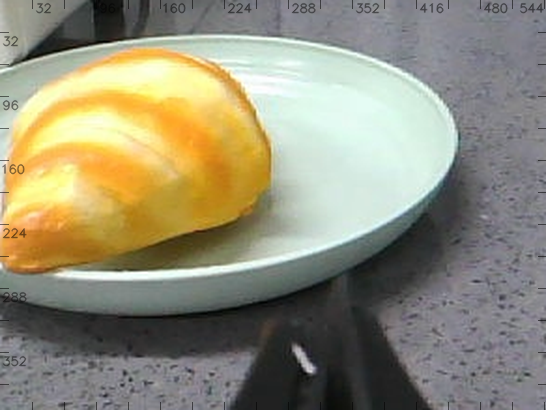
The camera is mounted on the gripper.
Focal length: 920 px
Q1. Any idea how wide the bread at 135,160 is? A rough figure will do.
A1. ~80 mm

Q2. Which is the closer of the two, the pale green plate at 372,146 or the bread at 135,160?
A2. The bread

